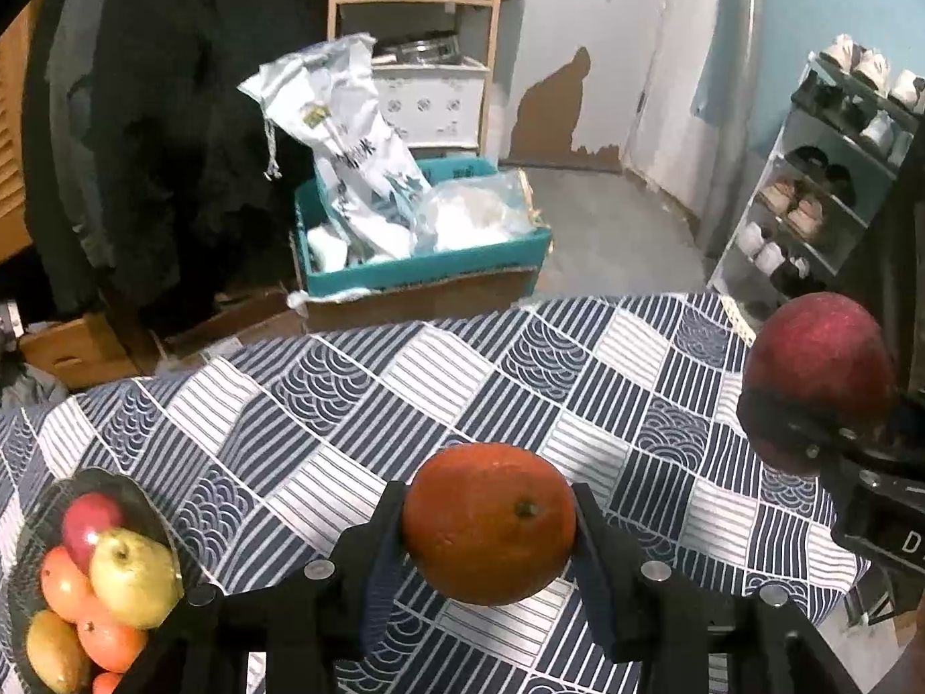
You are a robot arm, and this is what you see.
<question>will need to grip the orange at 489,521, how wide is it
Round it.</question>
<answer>The orange at 489,521 is roughly 4 cm across.</answer>
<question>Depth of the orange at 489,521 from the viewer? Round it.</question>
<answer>The estimated depth of the orange at 489,521 from the camera is 9 cm.</answer>
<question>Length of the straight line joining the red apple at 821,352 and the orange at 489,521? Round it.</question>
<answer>In the real scene, the red apple at 821,352 and the orange at 489,521 are separated by 13 cm, point to point.</answer>
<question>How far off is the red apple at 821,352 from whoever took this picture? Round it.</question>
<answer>The z-distance from the camera to the red apple at 821,352 is 11 cm.</answer>
